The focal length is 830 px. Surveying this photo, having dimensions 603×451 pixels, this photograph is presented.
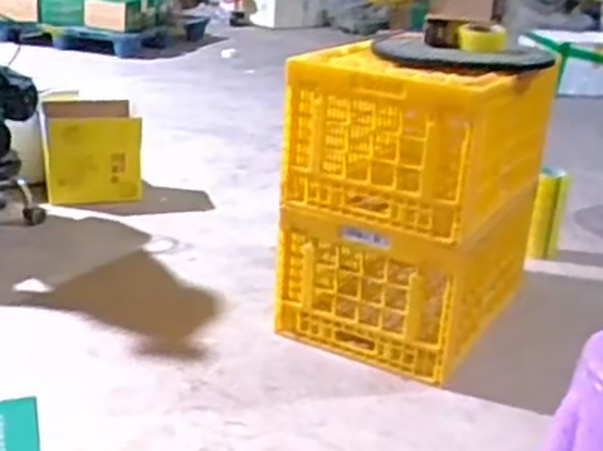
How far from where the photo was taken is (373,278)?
1.689 m

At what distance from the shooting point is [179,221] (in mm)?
2349

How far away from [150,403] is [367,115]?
2.303 ft

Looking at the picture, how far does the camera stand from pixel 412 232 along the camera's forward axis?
159.0 centimetres

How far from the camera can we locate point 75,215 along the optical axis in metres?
2.395

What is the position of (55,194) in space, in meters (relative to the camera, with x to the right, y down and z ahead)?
(-0.735, -0.092, 2.507)

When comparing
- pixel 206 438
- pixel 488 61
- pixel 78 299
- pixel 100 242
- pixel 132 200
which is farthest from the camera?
pixel 132 200

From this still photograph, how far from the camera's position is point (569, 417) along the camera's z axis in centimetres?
126.7

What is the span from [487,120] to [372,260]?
1.213 ft

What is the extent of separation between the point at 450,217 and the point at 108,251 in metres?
1.019

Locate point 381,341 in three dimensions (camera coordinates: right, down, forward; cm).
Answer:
(16.6, 24.1, 172.3)

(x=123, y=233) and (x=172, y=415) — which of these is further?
(x=123, y=233)

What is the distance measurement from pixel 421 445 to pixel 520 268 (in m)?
0.723

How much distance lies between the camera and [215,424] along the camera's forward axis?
1.551m

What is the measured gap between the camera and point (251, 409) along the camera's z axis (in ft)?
5.213

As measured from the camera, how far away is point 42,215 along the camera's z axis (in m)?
2.340

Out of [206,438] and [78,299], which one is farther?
[78,299]

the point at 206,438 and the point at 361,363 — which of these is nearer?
the point at 206,438

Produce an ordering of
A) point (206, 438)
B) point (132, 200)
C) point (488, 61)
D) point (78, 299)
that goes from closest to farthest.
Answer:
point (206, 438) < point (488, 61) < point (78, 299) < point (132, 200)

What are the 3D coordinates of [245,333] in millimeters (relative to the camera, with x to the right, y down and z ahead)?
(-122, 237, 1821)

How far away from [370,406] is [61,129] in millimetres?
1318

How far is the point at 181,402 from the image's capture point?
162.5cm

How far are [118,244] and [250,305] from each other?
0.483m
